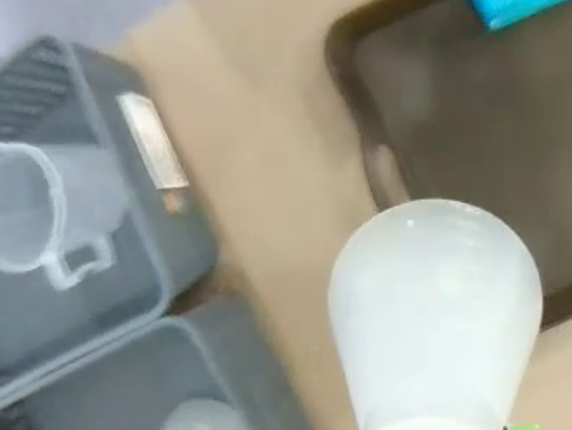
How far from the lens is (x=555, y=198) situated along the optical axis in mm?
462

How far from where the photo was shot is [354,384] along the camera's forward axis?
164mm

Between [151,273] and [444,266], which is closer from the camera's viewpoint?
[444,266]

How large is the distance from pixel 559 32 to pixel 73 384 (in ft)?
1.770

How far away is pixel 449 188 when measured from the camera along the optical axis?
1.584 ft

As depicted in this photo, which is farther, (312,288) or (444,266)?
(312,288)

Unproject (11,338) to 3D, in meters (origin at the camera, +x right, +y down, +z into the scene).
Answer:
(-0.285, 0.117, 0.598)

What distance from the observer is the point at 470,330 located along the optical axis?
16.5cm

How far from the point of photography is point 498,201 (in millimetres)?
474

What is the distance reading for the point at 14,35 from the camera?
5.245 feet

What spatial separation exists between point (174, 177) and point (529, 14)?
0.311 metres

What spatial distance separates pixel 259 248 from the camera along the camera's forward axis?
1.744 ft

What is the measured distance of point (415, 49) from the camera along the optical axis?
479mm

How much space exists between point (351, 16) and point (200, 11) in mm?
138

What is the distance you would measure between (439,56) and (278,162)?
0.509 feet

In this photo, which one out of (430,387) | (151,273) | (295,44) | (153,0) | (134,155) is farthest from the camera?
(153,0)

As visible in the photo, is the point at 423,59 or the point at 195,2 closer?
the point at 423,59

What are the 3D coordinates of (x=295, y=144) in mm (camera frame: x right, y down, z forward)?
(7, -57, 514)

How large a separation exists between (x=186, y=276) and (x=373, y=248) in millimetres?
275

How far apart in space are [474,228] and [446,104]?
289 millimetres

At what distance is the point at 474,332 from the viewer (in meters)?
0.165

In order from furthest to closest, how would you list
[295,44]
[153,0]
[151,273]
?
[153,0] > [151,273] > [295,44]

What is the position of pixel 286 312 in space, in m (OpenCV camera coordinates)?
(0.000, 0.083, 0.531)
